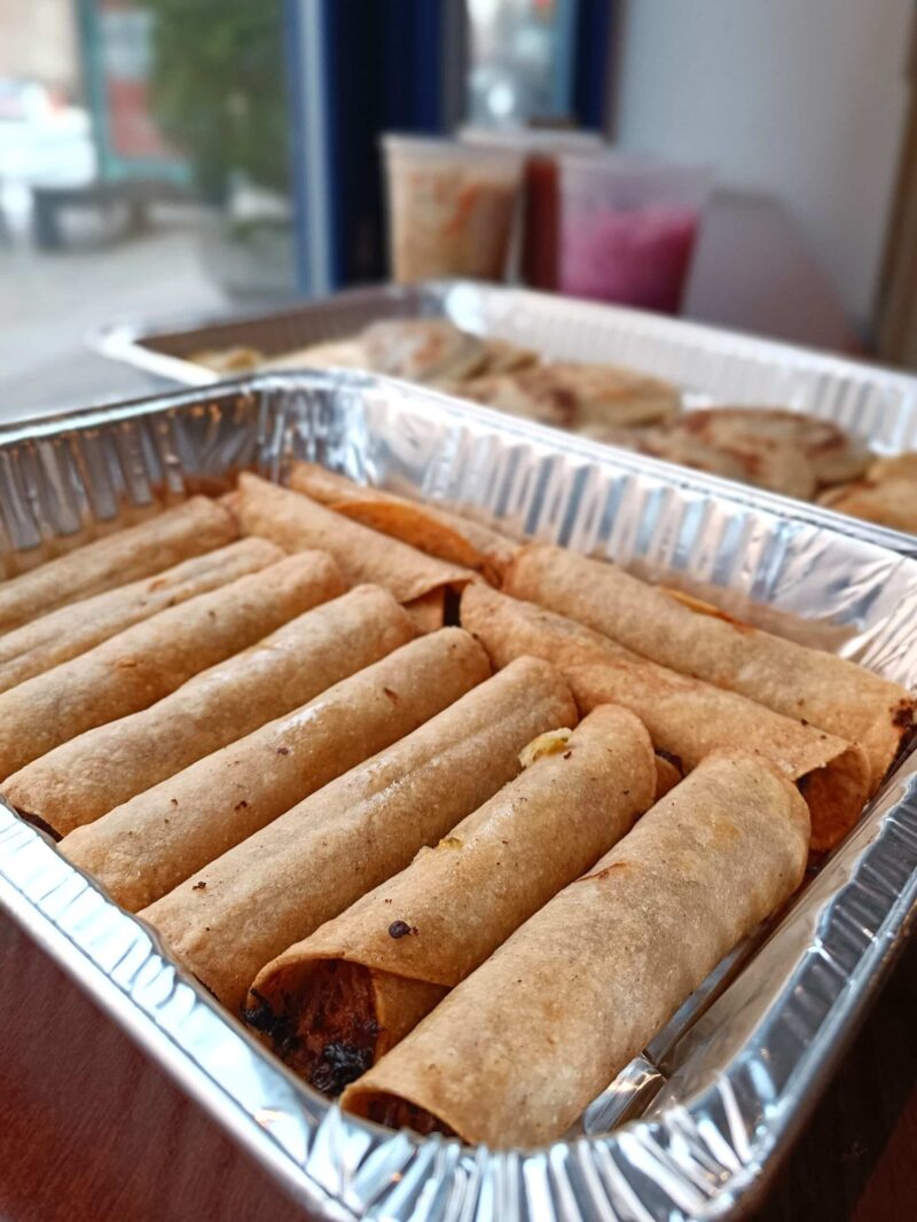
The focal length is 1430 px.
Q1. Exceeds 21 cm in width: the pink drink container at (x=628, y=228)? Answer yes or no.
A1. no

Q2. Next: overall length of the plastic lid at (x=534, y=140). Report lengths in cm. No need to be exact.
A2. 11

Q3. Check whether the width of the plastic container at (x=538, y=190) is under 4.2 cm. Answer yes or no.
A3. no

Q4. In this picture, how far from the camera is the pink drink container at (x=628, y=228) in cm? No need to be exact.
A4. 94

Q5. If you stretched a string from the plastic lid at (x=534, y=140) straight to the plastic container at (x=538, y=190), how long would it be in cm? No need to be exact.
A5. 7

